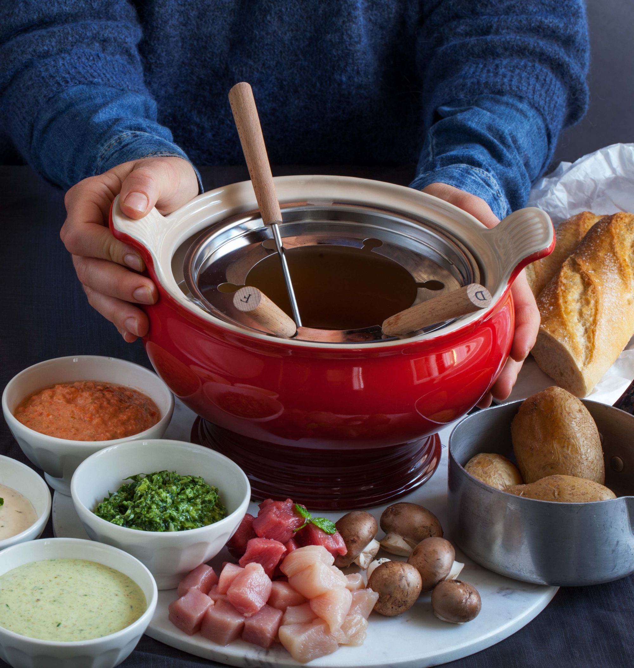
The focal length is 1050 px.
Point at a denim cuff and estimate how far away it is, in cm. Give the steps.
Pixel: (139, 151)
Edges: (101, 150), (186, 155)
Apparent size = √((186 - 101)² + (155 - 150)²) = 85 px
True size ≈ 6.3 cm
Distance = focal length · true size / apparent size = 1050 · 6.3 / 85 = 77.8 cm
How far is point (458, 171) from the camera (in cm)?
79.9
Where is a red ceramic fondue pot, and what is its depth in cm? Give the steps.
Pixel: (334, 379)
Edges: (144, 339), (511, 332)
Apparent size = √((511 - 144)² + (339 - 332)²) = 367 px
True size ≈ 20.5 cm
Distance = focal length · true size / apparent size = 1050 · 20.5 / 367 = 58.7 cm
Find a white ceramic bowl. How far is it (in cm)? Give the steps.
Pixel: (160, 543)
Edges: (71, 484), (239, 521)
Apparent size = √((239 - 71)² + (521 - 484)²) = 172 px
True size ≈ 9.3 cm
Distance = focal length · true size / apparent size = 1050 · 9.3 / 172 = 56.8 cm
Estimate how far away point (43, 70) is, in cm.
83.4
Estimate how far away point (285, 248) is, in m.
0.643
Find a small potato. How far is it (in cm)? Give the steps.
Pixel: (563, 490)
Edges: (506, 489), (615, 496)
Apparent size = √((615 - 506)² + (496 - 489)²) = 109 px
True size ≈ 5.9 cm
Distance = focal length · true size / apparent size = 1050 · 5.9 / 109 = 56.8 cm
